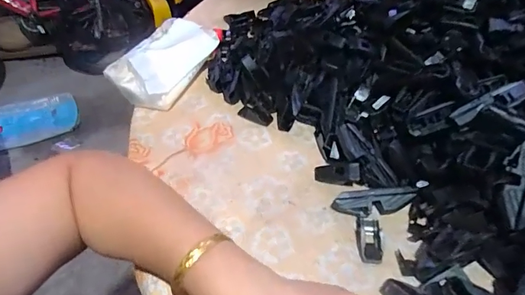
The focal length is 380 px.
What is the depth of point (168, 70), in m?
0.474
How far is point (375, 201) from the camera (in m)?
0.338
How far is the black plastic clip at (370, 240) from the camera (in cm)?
33.0
